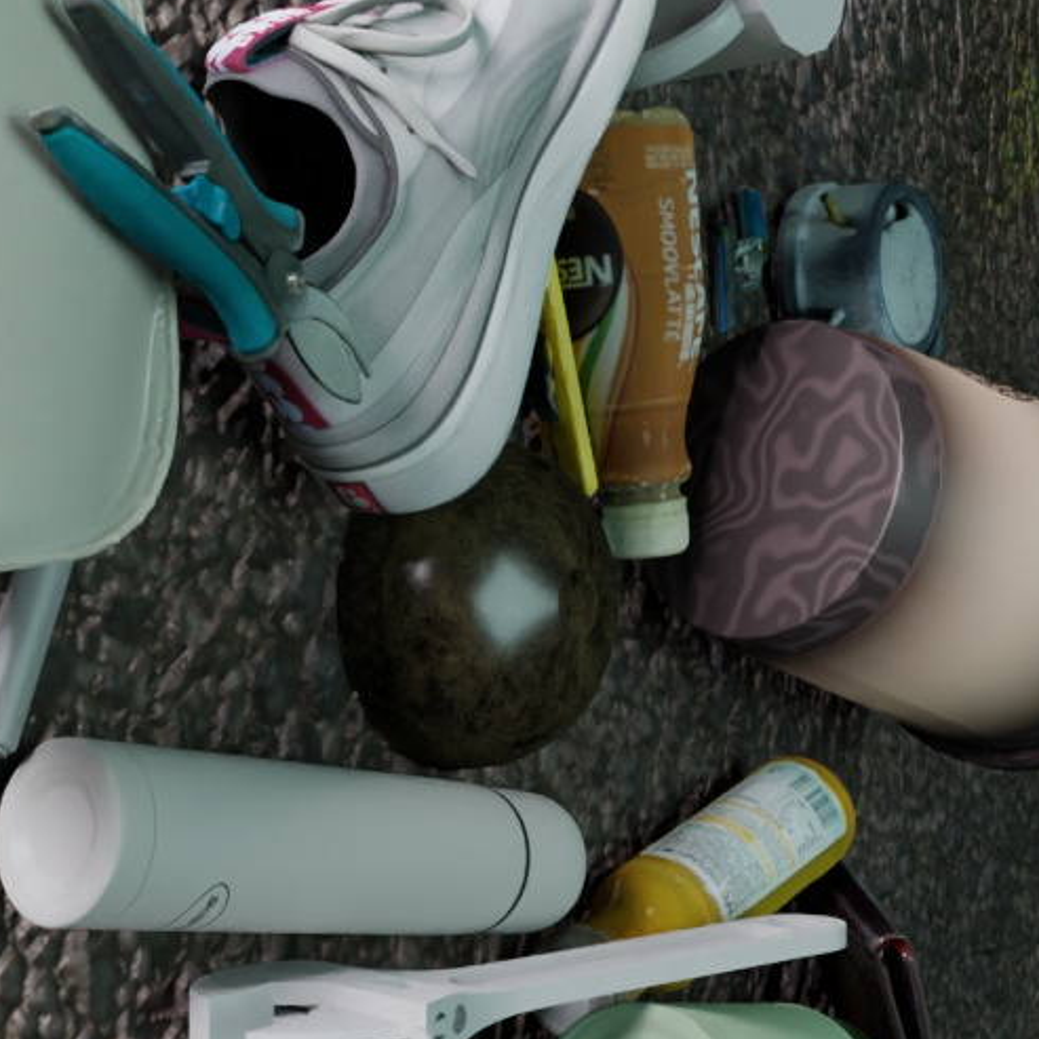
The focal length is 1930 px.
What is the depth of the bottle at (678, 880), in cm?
77.5
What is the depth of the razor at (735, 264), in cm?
78.7
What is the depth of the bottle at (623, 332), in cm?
73.6
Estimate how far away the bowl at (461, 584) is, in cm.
68.1
